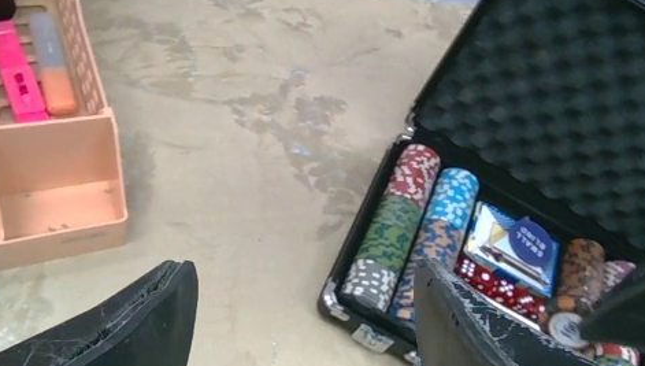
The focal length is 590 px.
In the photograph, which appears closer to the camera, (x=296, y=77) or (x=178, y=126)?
(x=178, y=126)

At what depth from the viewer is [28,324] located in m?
0.416

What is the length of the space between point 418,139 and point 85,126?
0.305 meters

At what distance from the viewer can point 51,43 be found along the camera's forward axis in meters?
0.528

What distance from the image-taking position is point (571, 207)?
59.0cm

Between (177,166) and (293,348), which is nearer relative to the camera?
(293,348)

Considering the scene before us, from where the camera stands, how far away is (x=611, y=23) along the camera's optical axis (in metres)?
0.475

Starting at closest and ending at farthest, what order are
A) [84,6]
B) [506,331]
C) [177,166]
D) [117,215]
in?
[506,331]
[117,215]
[177,166]
[84,6]

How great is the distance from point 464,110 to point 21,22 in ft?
1.389

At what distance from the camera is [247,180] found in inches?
21.16

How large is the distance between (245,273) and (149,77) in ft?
0.712

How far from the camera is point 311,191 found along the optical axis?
554mm

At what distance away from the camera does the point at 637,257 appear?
583mm

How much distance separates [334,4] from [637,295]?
1.656 ft

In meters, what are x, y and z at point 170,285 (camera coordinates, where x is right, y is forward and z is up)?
(-0.031, 0.122, -0.021)

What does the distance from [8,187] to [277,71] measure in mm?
286

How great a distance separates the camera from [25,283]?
1.411ft

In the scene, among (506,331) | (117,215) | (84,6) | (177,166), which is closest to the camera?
(506,331)

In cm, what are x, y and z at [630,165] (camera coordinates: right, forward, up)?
(29.0, 54.5, 1.7)

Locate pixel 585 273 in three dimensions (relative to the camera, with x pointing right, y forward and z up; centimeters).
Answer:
(24.6, 54.6, -8.4)

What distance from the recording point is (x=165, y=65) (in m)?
0.580

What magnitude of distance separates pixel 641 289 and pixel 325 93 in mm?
382
